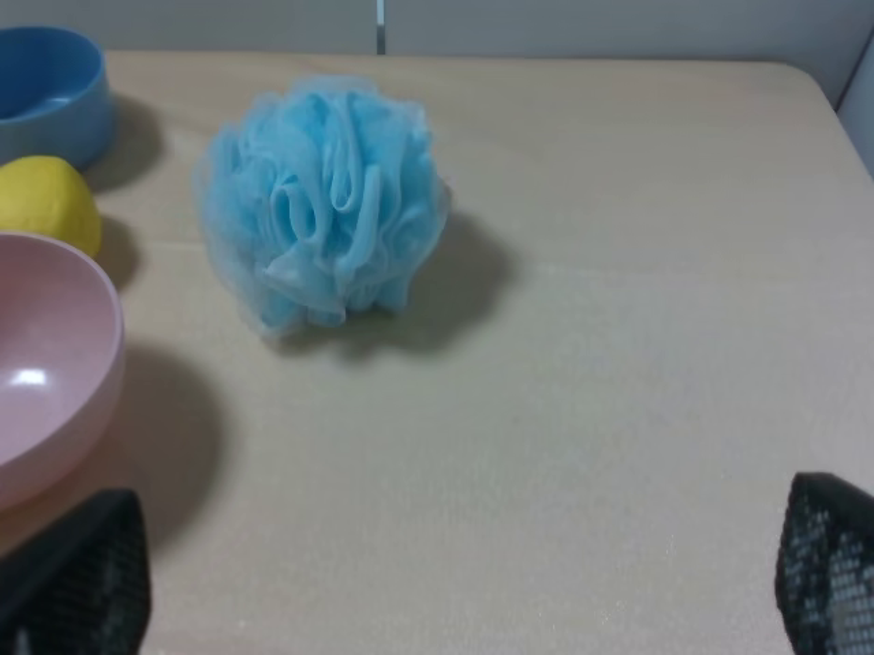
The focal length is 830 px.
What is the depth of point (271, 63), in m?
0.67
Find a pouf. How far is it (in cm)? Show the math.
Position in the image: (329, 204)
Opposite edges: (205, 231), (437, 173)
Span in pixels = sqrt((437 - 205)^2 + (231 - 173)^2) = 239 px
Real span: about 12.9 cm
Depth = focal length * real span / span in pixels = 830 * 12.9 / 239 = 44.8 cm
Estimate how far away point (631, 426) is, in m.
0.45
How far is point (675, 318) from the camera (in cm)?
50.5
